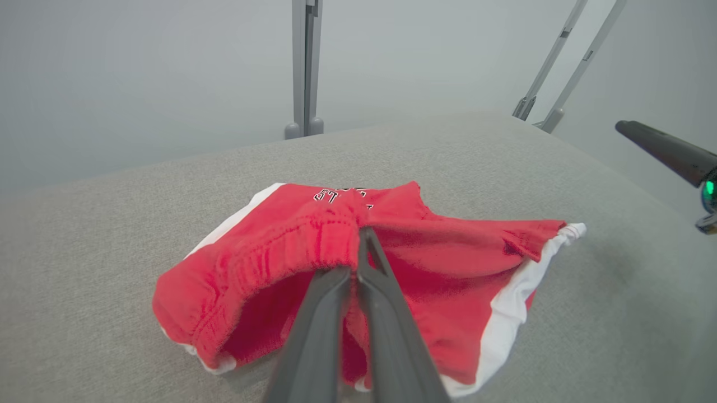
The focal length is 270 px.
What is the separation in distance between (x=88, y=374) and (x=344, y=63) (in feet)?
2.314

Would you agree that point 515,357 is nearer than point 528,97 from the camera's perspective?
Yes

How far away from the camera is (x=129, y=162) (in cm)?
54.9

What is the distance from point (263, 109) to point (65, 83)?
339mm

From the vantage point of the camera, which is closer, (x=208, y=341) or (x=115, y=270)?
(x=208, y=341)

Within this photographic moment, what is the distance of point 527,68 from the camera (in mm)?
1024

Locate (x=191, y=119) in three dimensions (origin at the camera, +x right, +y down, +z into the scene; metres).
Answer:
(-0.353, -0.199, 0.566)

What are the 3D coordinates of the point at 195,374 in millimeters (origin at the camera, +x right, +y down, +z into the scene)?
(-107, 104, 173)

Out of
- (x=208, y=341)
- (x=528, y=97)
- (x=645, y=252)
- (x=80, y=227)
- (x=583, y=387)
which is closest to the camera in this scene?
(x=208, y=341)

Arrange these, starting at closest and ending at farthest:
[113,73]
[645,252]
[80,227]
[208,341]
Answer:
[208,341] → [80,227] → [645,252] → [113,73]

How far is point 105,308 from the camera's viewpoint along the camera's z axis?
193 millimetres

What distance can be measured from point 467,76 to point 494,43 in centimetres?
12.2

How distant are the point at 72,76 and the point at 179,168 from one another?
0.313 meters

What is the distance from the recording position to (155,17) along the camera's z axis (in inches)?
16.99

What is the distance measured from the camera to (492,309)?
8.83 inches

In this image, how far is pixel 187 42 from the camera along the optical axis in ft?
1.563

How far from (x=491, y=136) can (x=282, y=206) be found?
42.1 cm

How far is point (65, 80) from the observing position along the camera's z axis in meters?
0.419

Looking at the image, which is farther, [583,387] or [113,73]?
[113,73]

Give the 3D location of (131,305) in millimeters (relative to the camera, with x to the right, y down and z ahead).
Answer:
(-170, 68, 197)

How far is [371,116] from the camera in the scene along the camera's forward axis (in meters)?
0.824

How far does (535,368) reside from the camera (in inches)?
8.45

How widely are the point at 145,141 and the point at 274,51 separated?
0.322m
